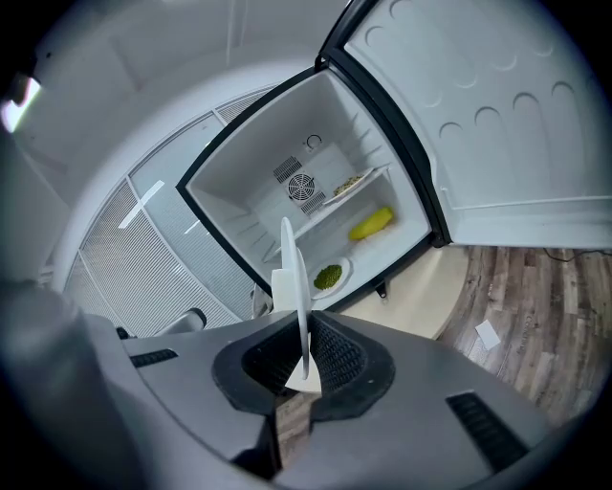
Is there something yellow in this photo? Yes, there is a long yellow item on the right side of the fridge's interior.
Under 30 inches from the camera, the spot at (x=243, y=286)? Nope
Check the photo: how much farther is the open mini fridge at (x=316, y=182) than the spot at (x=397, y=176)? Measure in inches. 6.8
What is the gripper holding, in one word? Plate
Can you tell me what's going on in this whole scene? A gripper is holding a thin white plate, seen nearly edge-on, in front of a small open fridge. Inside the fridge are a long yellow item, a white dish with something green on it, and more food on a shelf. The room around it has white walls, and part of a wood-look floor shows on the right.
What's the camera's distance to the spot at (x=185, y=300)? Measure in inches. 41.4
